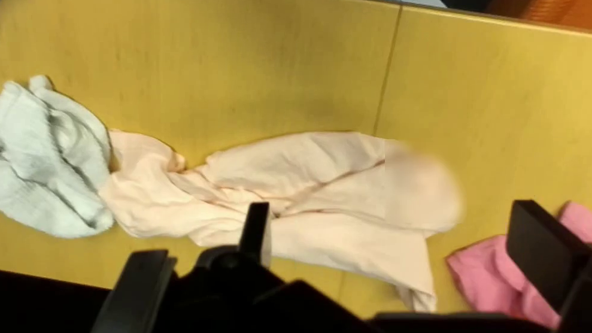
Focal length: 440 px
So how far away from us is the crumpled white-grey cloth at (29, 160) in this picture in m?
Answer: 0.503 m
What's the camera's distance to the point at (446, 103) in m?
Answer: 0.457 m
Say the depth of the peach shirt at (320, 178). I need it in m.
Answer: 0.501 m
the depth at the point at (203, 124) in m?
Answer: 0.514 m
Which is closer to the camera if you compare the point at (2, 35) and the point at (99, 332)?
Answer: the point at (99, 332)
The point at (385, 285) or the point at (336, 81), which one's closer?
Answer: the point at (336, 81)
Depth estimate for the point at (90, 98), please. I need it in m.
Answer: 0.516 m
